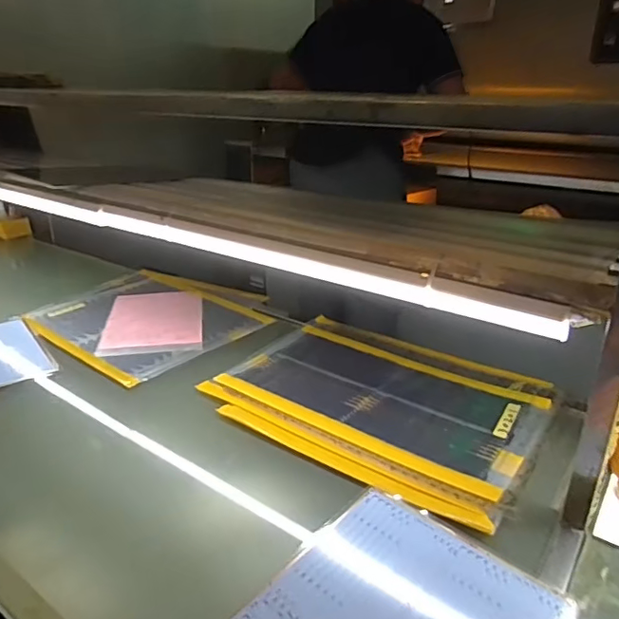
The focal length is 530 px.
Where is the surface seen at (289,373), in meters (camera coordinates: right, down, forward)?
(-0.040, 0.126, 1.048)

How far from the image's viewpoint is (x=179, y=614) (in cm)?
57.6

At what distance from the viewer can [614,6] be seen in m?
2.172

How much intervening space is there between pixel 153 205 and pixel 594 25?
6.936 feet

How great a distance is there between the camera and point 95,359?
1.084m

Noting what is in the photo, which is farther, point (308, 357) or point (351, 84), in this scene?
point (351, 84)

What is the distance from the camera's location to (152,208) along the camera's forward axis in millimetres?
1037

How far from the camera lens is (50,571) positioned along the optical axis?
2.095 ft

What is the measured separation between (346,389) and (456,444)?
23.2 cm

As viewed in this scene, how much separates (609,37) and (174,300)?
6.827ft

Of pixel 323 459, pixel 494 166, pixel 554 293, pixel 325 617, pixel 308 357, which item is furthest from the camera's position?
pixel 494 166

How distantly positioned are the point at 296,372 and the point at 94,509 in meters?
0.445

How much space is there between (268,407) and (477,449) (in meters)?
0.353

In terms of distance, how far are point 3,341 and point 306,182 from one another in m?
1.205

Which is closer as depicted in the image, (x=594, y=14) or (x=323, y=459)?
(x=323, y=459)

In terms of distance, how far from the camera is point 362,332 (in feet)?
3.993

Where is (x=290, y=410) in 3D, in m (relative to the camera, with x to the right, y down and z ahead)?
(-0.034, 0.175, 0.927)

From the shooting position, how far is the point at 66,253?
214.4 centimetres

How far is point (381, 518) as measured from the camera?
2.306ft

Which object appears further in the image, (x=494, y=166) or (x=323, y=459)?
(x=494, y=166)

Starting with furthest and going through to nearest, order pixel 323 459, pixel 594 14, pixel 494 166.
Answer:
pixel 594 14
pixel 494 166
pixel 323 459

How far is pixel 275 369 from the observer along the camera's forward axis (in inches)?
41.73

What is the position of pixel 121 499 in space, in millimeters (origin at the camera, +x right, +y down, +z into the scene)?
(-264, 266, 748)
